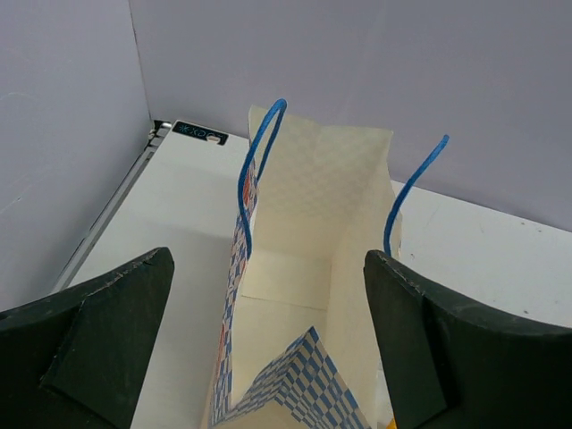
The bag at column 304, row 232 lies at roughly 21in from the camera.
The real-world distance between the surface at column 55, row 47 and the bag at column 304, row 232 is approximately 16in.
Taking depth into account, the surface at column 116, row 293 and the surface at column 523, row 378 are 4in apart.
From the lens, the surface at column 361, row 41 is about 21in away.
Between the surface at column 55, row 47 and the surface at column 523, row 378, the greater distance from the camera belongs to the surface at column 55, row 47.
